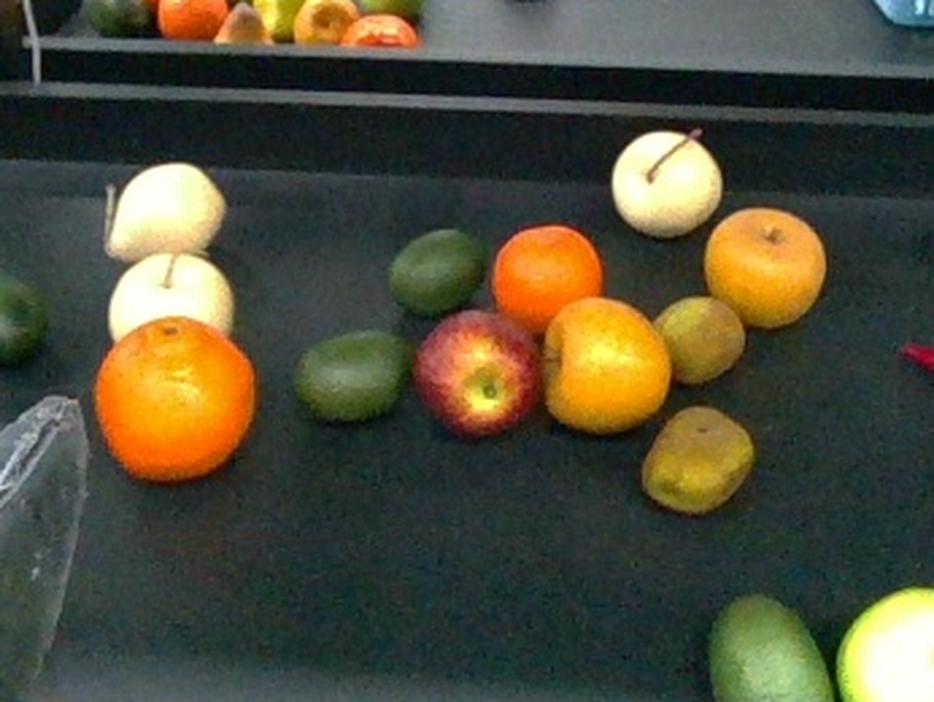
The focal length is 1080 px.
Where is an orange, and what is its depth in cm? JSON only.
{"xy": [176, 390], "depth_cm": 62.1}
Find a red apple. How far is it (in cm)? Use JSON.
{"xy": [479, 363], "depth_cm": 66.2}
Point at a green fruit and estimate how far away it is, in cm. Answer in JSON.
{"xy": [770, 684], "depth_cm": 49.5}
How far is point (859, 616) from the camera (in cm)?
57.5
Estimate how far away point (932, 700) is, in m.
0.469
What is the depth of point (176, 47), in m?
1.051
